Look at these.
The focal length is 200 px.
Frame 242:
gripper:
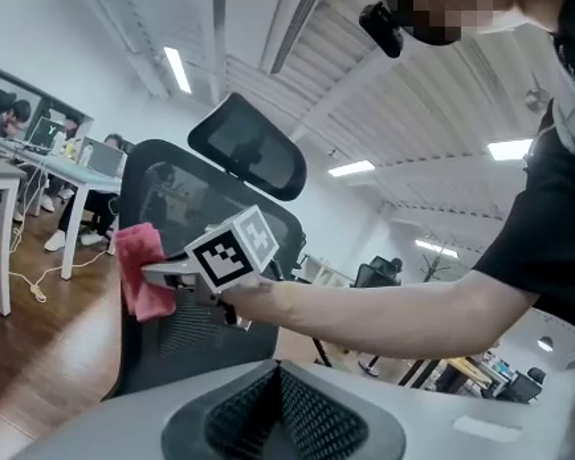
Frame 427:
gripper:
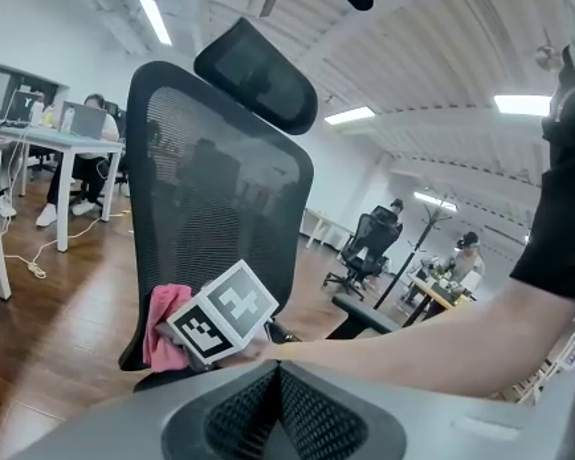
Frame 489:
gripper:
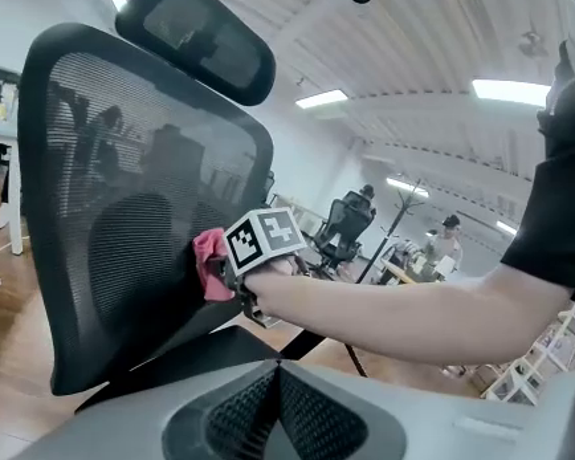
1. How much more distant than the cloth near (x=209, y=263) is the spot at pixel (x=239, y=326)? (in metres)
My estimate is 0.15 m.
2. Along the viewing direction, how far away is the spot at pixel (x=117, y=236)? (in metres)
About 0.21 m from the camera.
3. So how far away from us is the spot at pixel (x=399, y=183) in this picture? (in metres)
About 4.30 m from the camera.
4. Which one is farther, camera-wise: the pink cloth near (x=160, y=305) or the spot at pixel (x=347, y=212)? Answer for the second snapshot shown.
The spot at pixel (x=347, y=212).
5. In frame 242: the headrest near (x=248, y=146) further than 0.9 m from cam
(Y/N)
N
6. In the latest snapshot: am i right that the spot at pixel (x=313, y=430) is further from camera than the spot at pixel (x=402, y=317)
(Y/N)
N
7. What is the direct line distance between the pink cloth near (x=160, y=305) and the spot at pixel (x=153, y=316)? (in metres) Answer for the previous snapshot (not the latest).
I'd say 0.02 m.
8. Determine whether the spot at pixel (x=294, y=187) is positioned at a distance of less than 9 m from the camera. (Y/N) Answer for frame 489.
Y
